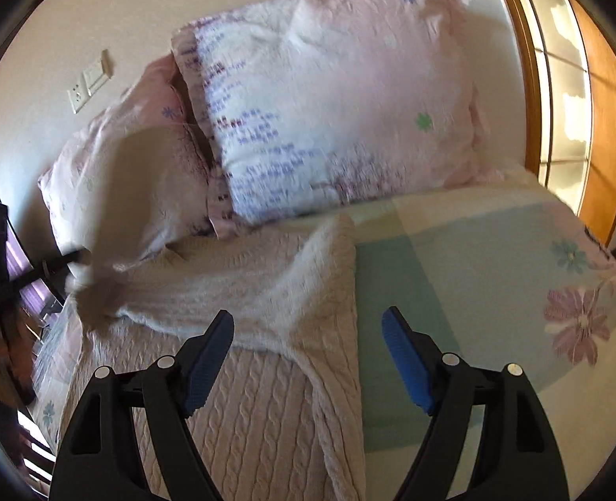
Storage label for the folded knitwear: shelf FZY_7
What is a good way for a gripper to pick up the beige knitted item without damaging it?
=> Pinch a thick fold gently and lift slowly.
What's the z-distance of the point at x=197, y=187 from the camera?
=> 0.314 m.
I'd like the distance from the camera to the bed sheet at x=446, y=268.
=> 0.196 m.
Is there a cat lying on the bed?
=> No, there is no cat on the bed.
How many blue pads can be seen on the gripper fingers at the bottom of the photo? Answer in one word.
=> Two
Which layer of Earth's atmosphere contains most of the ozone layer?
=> The stratosphere
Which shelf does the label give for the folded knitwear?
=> The label says the folded knitwear goes on shelf FZY_7.
